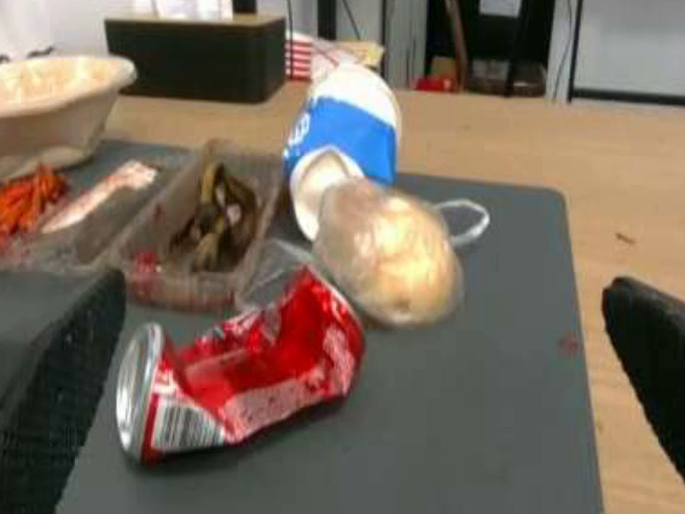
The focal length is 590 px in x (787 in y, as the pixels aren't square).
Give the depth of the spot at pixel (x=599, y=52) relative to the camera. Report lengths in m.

Estimated at 2.665 m.

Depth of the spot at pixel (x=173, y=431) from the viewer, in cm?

It's 26.7 cm away.

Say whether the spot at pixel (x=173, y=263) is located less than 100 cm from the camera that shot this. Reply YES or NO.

YES

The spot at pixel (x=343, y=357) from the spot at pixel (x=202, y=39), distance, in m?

That's roughly 0.539 m.

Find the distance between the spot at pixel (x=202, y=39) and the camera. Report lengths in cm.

It's roughly 75.3 cm from the lens.

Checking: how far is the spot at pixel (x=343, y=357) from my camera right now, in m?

About 0.313 m.

